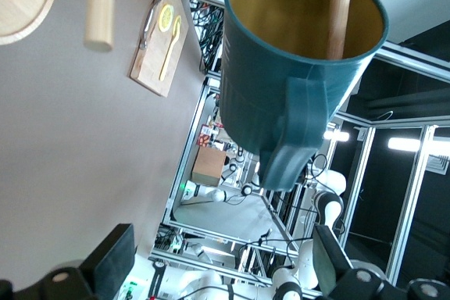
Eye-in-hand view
to point at the cup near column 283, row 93 how must the gripper move in left right and up down
Answer in centimeters. Leave out the unit. Use signs: + is right and down.
Answer:
2.9, -7.4
Tell me the distance from the camera to the cup. Answer in centimeters. Leave out the unit.
Answer:
14.3
